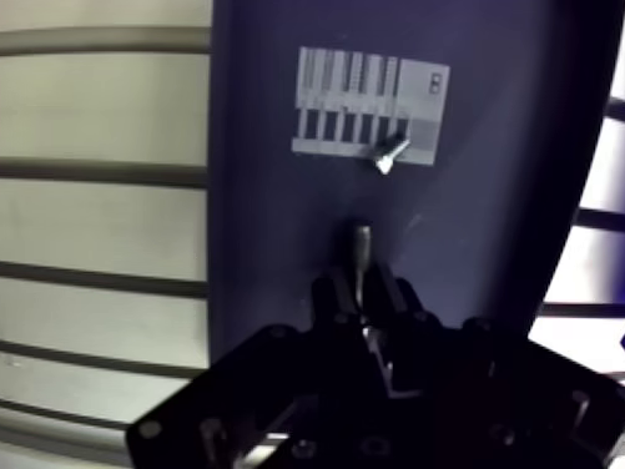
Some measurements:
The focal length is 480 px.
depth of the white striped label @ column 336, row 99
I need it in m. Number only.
0.152

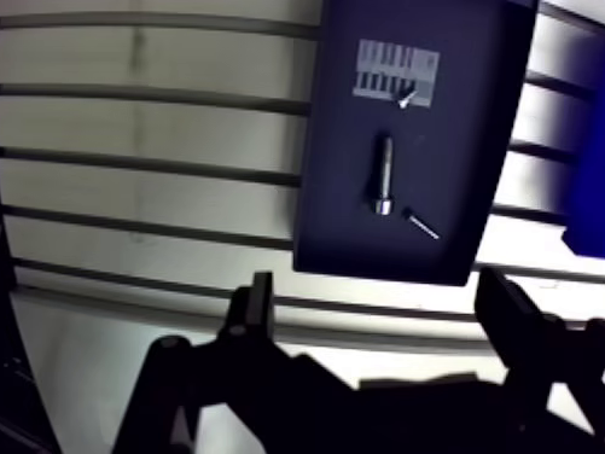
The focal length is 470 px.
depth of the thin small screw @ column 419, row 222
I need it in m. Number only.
0.313

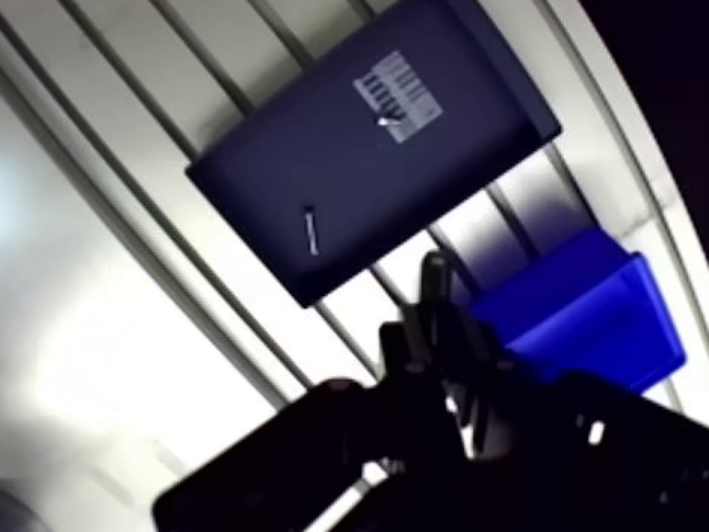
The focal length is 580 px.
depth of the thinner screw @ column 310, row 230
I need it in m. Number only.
0.390

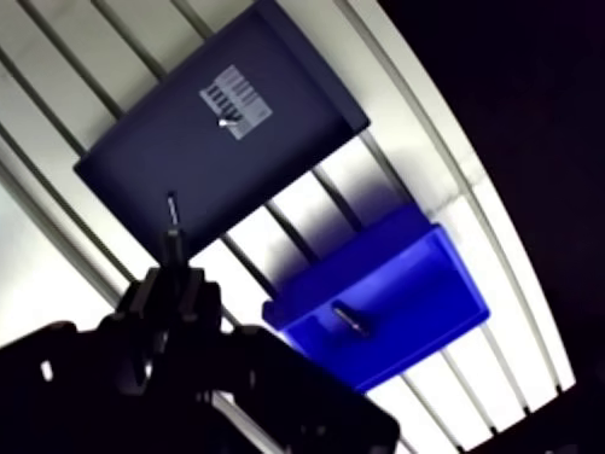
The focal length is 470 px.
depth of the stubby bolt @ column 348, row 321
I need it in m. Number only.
0.429

